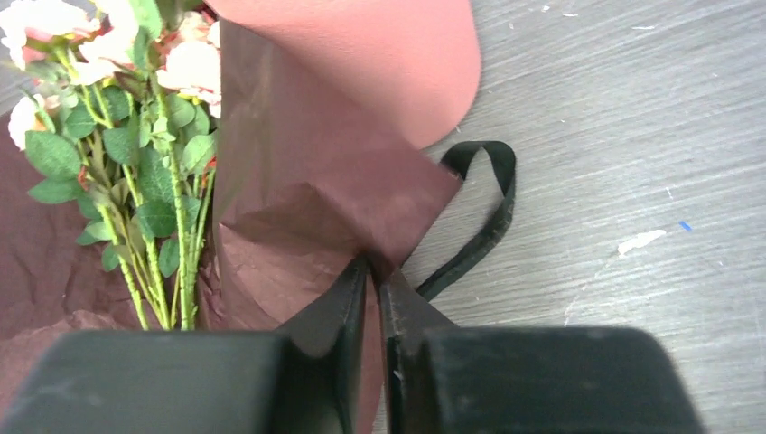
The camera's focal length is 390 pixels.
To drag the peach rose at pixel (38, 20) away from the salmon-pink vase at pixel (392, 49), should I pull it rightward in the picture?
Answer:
no
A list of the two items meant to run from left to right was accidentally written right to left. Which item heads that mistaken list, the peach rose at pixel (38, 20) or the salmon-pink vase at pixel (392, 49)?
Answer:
the salmon-pink vase
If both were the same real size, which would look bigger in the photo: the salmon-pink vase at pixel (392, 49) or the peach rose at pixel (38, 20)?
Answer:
the salmon-pink vase
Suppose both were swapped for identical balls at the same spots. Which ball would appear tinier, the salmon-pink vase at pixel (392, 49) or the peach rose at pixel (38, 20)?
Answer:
the peach rose
